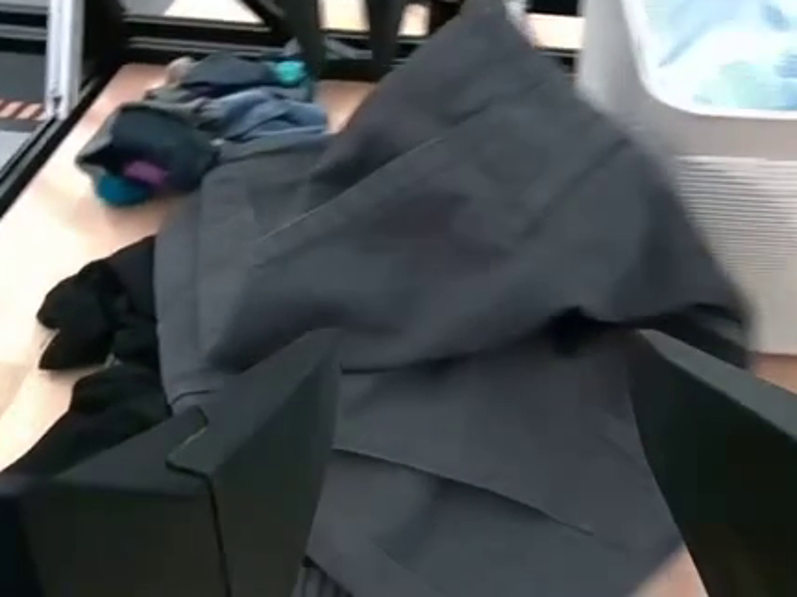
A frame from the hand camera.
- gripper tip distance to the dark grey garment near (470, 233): 17.0 centimetres
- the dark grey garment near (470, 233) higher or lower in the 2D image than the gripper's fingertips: higher
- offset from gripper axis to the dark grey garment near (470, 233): right by 0.7 centimetres, down by 2.6 centimetres
